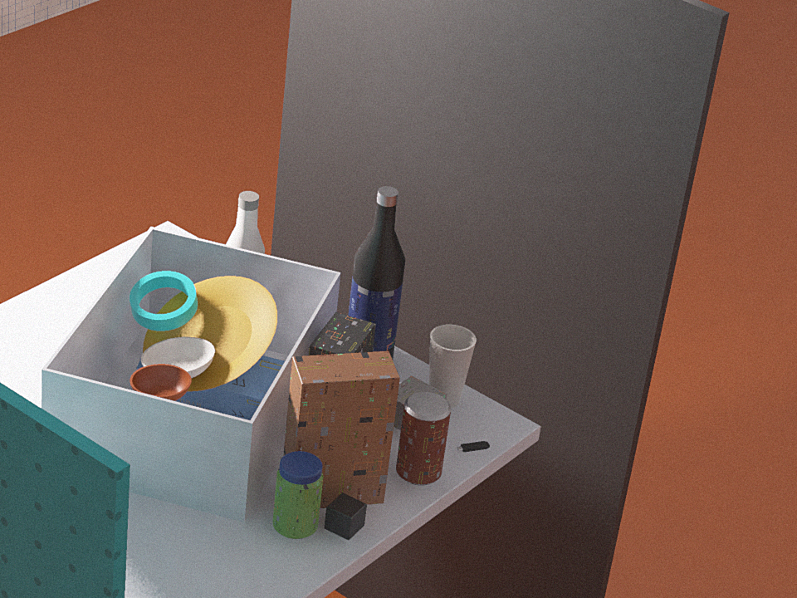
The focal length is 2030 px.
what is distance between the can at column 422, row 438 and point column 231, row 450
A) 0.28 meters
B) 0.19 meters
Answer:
A
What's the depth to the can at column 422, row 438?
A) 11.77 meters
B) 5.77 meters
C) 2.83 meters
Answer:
C
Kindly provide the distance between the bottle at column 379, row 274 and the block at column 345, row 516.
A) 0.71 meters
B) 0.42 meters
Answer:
B
